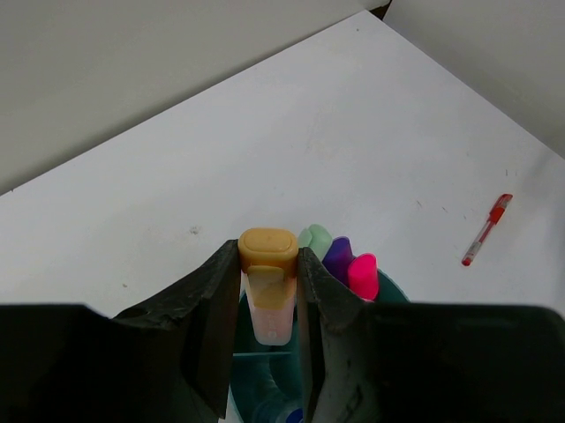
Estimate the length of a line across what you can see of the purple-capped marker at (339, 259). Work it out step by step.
True size: about 1.8 cm
Edges: (325, 257), (350, 262)
Size in pixels = sqrt((350 - 325)^2 + (262 - 257)^2) = 25 px
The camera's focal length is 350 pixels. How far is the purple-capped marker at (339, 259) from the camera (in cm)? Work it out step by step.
Distance = focal length * true size / size in pixels = 350 * 1.8 / 25 = 25.2 cm
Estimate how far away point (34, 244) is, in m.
0.309
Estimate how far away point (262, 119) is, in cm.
44.3
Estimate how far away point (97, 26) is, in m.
0.279
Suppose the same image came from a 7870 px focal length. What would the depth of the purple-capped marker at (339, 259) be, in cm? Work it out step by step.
Distance = focal length * true size / size in pixels = 7870 * 1.8 / 25 = 566.6 cm
